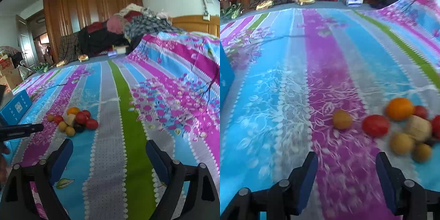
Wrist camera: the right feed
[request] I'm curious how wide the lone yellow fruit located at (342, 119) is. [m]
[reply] Roughly 0.025 metres.
